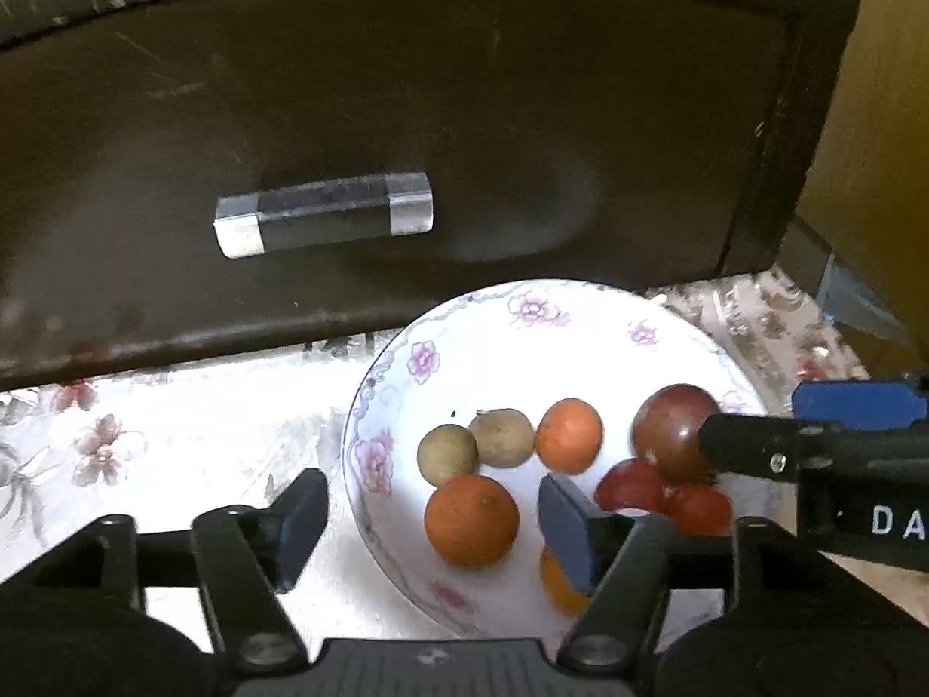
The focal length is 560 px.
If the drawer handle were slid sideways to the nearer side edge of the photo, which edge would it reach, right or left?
Left
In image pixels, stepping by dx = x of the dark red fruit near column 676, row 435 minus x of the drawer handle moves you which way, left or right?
Right
